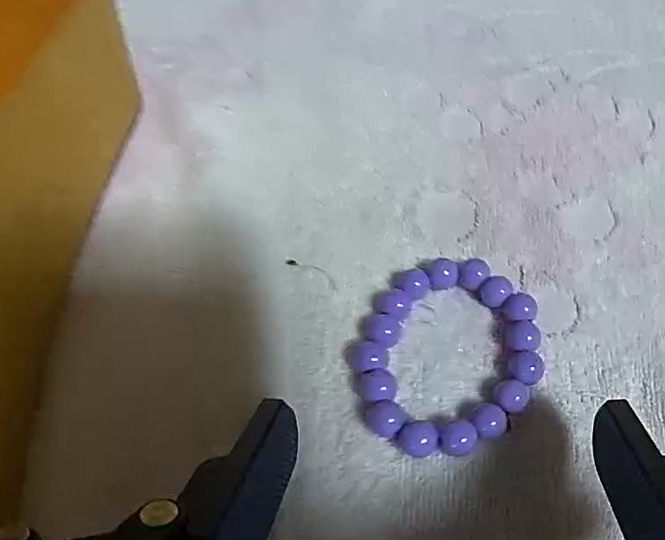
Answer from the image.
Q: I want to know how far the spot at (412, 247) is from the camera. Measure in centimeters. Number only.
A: 15.9
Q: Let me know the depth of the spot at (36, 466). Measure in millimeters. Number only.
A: 123
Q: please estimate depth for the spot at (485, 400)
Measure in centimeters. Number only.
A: 13.1
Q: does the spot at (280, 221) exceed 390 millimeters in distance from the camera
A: nope
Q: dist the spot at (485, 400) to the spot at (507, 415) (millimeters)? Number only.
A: 7
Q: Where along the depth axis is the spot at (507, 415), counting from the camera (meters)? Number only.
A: 0.127
